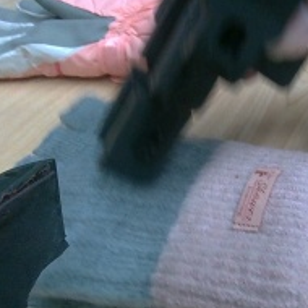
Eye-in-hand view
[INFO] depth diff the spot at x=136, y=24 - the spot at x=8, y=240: 0.195 metres
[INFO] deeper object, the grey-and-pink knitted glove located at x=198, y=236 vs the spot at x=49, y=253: the grey-and-pink knitted glove located at x=198, y=236
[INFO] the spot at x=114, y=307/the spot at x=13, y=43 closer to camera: the spot at x=114, y=307
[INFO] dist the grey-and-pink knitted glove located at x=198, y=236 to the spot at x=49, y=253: 0.059 metres
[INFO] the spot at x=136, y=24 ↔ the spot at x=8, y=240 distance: 0.223 metres
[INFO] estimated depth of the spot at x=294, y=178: 0.125 metres
